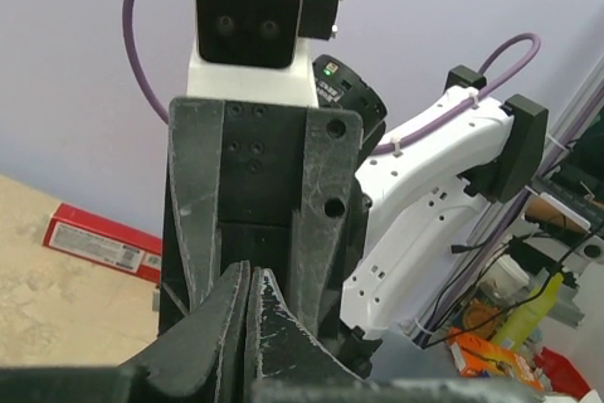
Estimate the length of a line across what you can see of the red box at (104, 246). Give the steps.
Actual span ≈ 5.8 cm
Edge pixels: (99, 263), (113, 222)
Apparent span = √((113 - 99)² + (263 - 222)²) = 43 px
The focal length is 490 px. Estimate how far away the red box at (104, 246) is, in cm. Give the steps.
Depth = focal length × actual span / apparent span = 490 × 5.8 / 43 = 66.1 cm
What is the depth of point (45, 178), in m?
0.804
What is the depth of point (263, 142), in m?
0.203
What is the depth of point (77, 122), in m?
0.771
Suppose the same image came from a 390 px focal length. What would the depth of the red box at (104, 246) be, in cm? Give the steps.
Depth = focal length × actual span / apparent span = 390 × 5.8 / 43 = 52.6 cm
